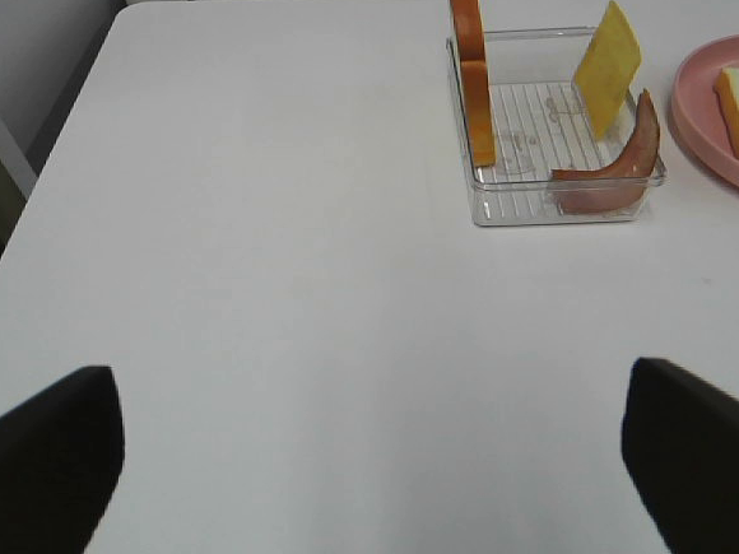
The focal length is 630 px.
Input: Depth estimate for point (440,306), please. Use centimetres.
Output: 42.9 cm
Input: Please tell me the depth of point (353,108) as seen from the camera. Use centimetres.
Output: 56.1 cm
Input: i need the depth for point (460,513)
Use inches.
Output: 13.7 in
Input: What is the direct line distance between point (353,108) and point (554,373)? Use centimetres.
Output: 29.9 cm
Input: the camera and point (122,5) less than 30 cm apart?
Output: No
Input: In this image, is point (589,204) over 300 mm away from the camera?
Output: Yes
